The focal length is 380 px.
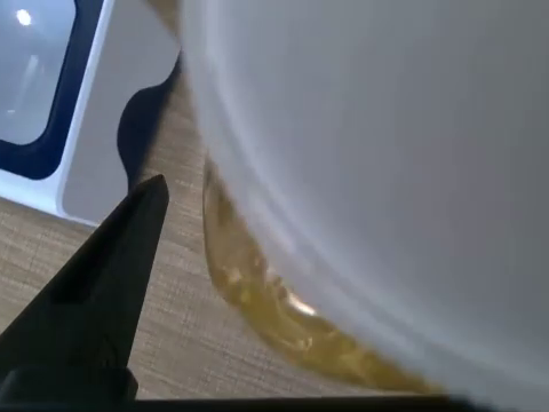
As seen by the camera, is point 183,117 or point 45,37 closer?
point 45,37

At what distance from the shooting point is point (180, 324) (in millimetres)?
194

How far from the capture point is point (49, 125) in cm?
14.9

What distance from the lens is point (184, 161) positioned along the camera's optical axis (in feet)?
0.663

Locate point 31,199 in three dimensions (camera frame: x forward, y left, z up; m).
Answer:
(0.150, 0.097, 0.003)

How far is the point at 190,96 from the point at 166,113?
17 mm

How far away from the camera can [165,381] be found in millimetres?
192

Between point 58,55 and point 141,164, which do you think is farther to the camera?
point 141,164

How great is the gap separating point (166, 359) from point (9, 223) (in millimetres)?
118

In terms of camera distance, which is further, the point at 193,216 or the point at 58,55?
the point at 193,216

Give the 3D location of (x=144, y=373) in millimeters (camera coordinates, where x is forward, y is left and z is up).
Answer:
(194, 67, -87)

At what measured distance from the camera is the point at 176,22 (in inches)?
7.20

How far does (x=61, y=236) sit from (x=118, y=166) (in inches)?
2.56

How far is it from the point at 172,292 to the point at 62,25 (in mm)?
130

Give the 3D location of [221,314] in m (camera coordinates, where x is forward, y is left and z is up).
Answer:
(0.192, 0.027, -0.055)

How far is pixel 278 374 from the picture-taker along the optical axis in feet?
0.609

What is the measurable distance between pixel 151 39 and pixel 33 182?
0.260ft

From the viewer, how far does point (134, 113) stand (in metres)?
0.175

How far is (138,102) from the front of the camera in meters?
0.175

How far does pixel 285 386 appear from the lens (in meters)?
0.185

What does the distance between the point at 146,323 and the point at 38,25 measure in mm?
144
